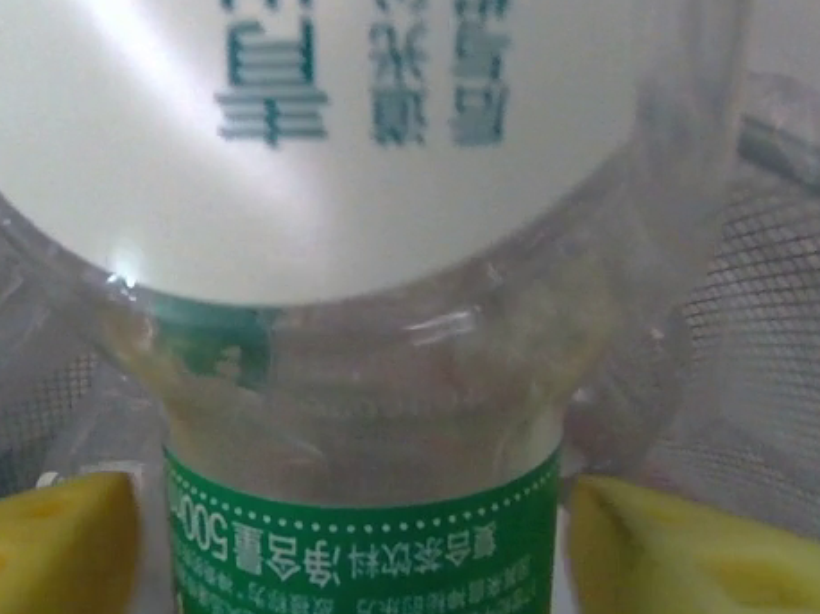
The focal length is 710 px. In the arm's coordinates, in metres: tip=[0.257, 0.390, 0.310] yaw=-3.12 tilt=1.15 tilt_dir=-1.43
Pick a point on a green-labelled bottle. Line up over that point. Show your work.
Green-labelled bottle: at (358, 582)
Spot straight below the gripper: (355, 509)
Error right in the picture ≈ 0.005 m
Error up in the picture ≈ -0.014 m
Picture right, in the arm's axes = (cos(yaw), sin(yaw)) = (cos(-3.12), sin(-3.12)) = (-1.000, -0.022)
Picture up, in the arm's axes = (-sin(yaw), cos(yaw)) = (0.022, -1.000)
Move = error right × picture right + error up × picture up = 0.005 × (-1.000, -0.022) + (-0.014) × (0.022, -1.000) = (-0.005, 0.014) m
New position = tip + move = (0.257, 0.390) + (-0.005, 0.014) = (0.252, 0.404) m
Distance to move = √((-0.005)² + 0.014²) = 0.015 m
Lined up before the move (within 0.02 m)? 0.015 < 0.02, so yes
